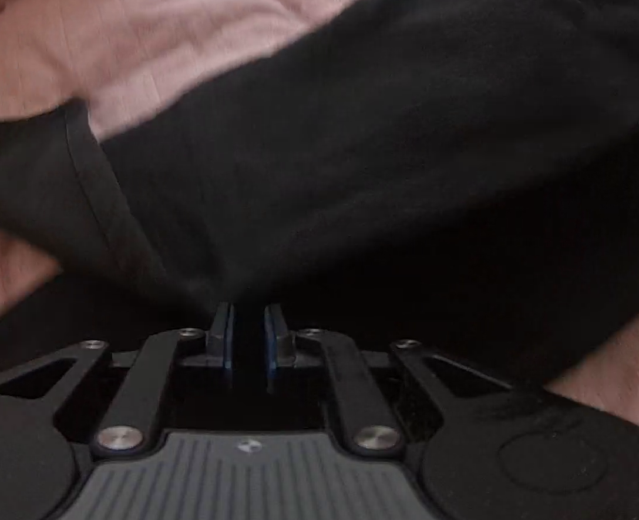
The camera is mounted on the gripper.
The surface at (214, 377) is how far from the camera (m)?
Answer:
0.095
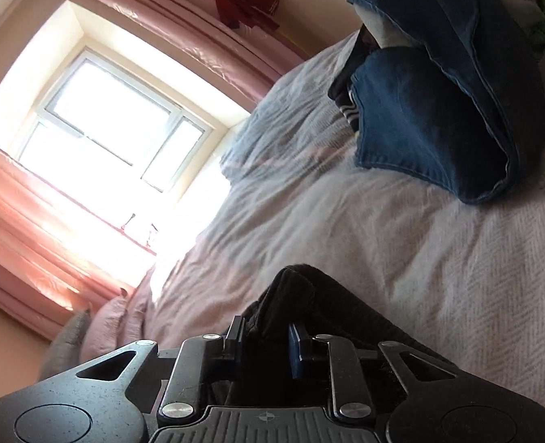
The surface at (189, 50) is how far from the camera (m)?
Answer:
1.670
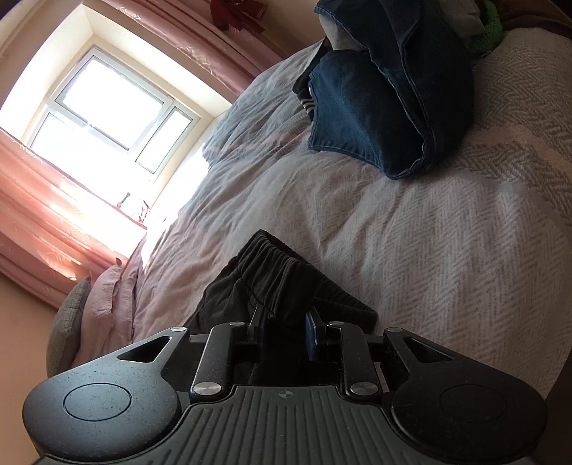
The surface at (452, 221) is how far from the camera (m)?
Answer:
0.171
